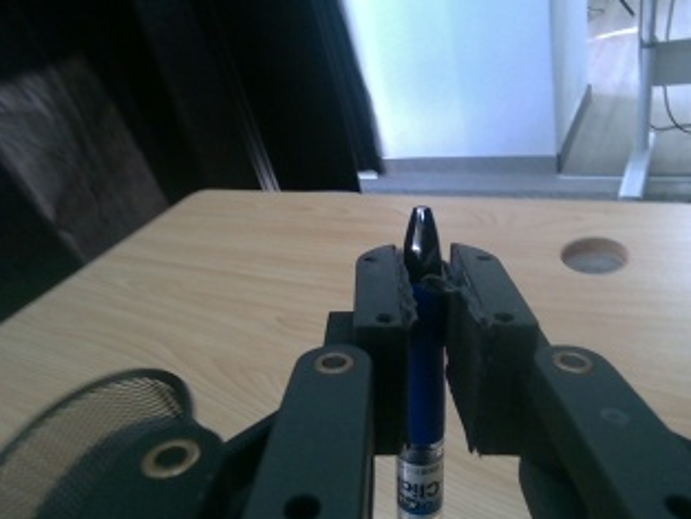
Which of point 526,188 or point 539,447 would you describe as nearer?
point 539,447

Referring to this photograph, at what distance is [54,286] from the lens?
4.073 feet

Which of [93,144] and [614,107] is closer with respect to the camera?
[93,144]

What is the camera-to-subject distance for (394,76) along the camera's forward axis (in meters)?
1.808

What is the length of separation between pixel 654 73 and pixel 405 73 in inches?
33.11

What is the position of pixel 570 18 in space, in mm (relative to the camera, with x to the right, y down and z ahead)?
(836, -893, 1704)

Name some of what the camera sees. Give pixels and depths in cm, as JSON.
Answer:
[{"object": "blue pen", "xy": [422, 358], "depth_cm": 9.4}]

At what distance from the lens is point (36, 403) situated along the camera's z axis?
405 millimetres

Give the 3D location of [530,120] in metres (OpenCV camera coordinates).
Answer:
(0.662, -0.495, 1.656)

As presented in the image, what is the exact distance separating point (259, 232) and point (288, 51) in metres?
1.073

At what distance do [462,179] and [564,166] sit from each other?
38.2 centimetres

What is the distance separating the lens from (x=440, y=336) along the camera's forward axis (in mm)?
93

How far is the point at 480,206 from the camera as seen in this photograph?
469 millimetres

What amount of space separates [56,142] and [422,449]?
1.355 m

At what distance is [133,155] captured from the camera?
1380 millimetres

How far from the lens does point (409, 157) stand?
198.5 centimetres

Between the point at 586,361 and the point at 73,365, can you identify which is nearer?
the point at 586,361

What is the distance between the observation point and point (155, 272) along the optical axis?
1.779 ft
